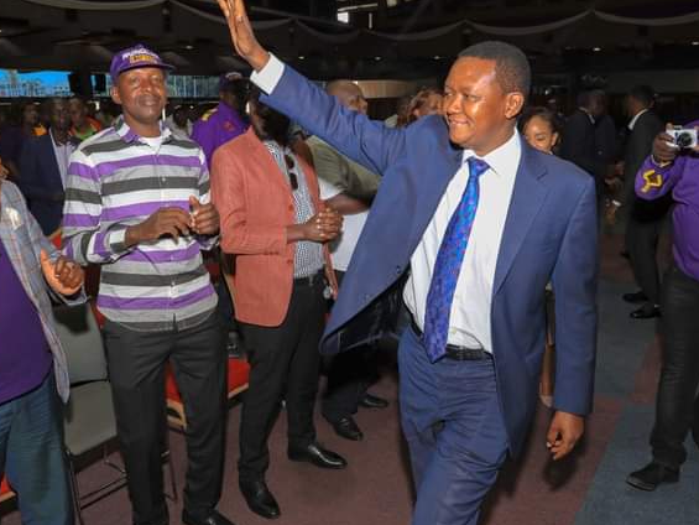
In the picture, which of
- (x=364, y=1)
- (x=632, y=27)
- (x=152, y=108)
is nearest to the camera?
(x=152, y=108)

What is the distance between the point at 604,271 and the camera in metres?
7.17

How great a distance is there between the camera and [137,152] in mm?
2333

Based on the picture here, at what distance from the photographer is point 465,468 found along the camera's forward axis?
6.44 feet

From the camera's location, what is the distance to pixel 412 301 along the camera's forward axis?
214 cm

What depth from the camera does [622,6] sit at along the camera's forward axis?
16.2 metres

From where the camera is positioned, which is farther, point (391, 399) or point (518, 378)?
point (391, 399)

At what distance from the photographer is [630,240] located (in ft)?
18.5

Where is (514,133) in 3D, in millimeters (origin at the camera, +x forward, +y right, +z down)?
(1961, 512, -403)

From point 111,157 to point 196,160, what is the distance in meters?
0.34

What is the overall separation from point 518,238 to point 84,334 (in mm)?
1976

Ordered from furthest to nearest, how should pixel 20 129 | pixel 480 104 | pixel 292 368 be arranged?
pixel 20 129 → pixel 292 368 → pixel 480 104

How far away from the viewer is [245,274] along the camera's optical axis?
9.12 ft

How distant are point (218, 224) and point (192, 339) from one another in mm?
495

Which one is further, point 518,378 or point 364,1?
point 364,1

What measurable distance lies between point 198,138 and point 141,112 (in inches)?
109

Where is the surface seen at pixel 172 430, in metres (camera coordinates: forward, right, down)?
(3.70, -1.06, 1.00)

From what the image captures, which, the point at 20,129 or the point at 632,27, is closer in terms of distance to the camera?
the point at 20,129

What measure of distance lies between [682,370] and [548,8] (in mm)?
16974

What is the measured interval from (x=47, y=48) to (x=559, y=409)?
26.9 feet

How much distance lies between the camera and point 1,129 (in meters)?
7.81

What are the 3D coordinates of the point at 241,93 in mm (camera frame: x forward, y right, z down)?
(4513, -785, -1231)

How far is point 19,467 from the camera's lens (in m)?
2.03
